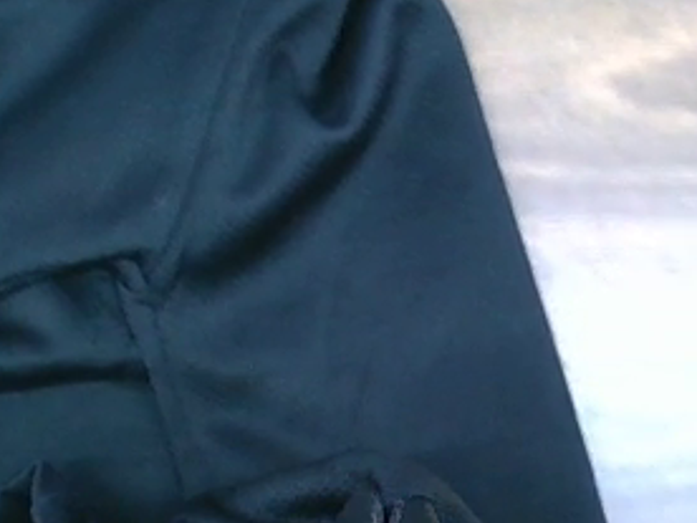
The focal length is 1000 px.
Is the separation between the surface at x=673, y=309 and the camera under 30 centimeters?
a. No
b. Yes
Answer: b
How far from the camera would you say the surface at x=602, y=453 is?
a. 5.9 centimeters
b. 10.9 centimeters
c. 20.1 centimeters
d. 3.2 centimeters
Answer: c
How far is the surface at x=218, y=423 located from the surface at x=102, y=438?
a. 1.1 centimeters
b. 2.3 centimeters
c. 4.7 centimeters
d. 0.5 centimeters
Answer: b
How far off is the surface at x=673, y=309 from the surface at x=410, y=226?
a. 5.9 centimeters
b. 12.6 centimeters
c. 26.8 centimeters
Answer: a
